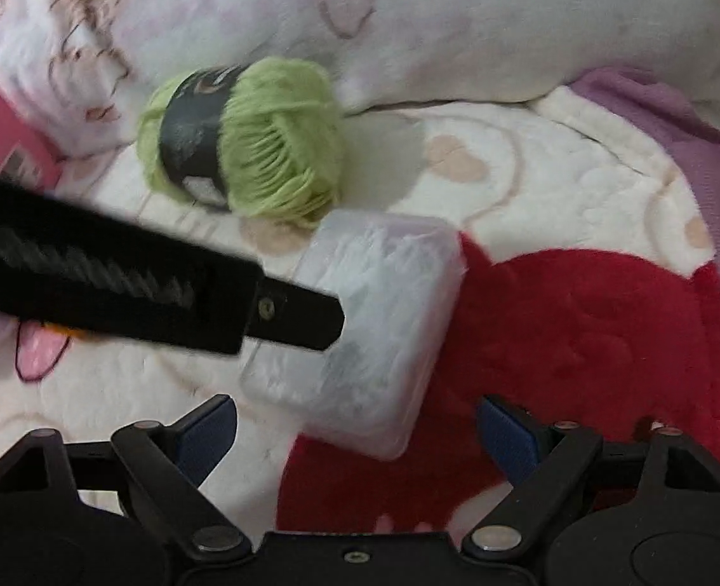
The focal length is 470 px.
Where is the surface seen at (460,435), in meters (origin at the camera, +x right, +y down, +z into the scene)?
(0.035, 0.049, 0.156)

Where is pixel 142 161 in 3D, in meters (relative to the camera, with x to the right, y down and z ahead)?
(-0.120, -0.073, 0.235)

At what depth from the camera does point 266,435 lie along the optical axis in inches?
6.96

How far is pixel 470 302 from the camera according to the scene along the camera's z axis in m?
0.184

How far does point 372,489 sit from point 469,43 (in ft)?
0.699

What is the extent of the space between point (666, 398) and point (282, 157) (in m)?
0.183

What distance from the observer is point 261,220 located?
0.794ft

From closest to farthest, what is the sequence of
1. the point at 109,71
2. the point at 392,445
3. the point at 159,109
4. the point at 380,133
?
the point at 392,445, the point at 159,109, the point at 380,133, the point at 109,71

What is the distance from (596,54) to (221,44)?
216mm

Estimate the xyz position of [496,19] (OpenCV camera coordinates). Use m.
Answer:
(0.069, -0.137, 0.202)

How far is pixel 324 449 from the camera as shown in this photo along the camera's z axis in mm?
167

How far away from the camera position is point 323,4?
0.222m

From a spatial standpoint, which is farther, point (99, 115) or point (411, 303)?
point (99, 115)

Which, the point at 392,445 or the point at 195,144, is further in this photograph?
the point at 195,144

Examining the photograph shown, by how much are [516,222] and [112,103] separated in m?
0.302

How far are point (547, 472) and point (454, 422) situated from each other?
3.43 inches

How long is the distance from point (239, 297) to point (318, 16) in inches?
8.26

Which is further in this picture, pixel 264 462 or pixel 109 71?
pixel 109 71

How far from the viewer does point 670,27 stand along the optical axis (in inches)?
6.76

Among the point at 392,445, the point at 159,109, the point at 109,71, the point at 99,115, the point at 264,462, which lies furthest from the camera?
the point at 99,115

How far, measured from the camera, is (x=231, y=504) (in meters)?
0.163

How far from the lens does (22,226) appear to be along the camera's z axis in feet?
0.162

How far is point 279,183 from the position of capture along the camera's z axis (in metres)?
0.207
